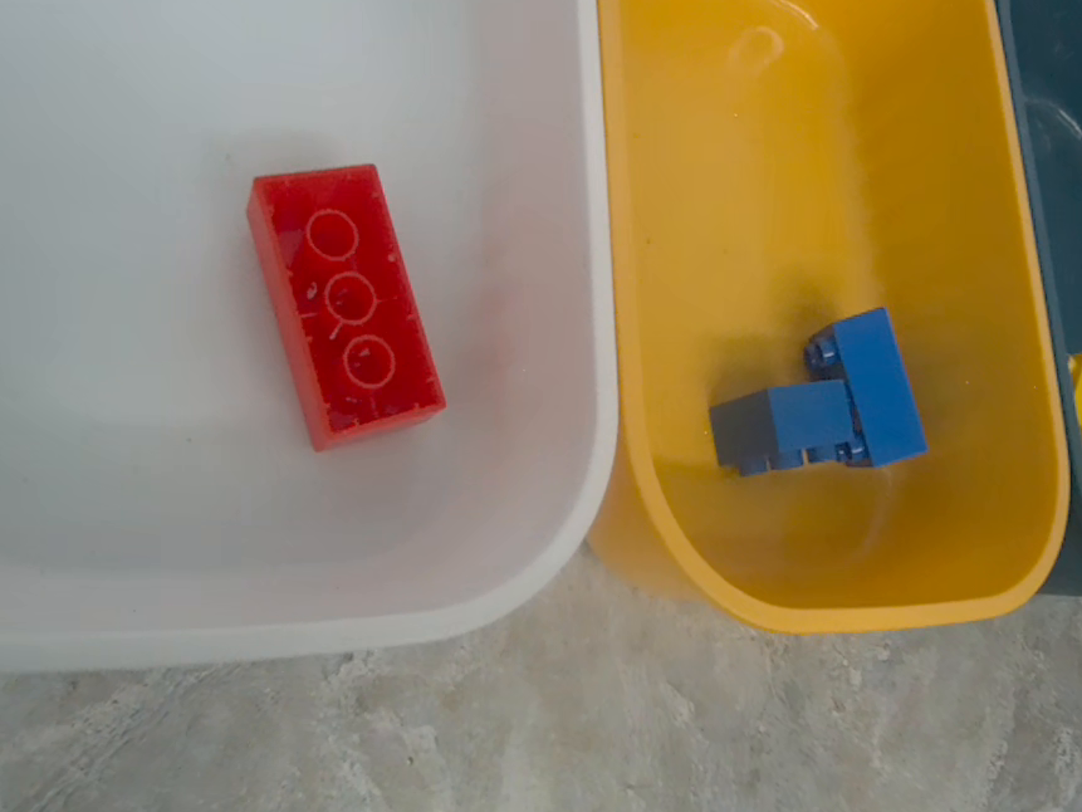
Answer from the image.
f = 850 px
- red brick position in the image: (347, 304)
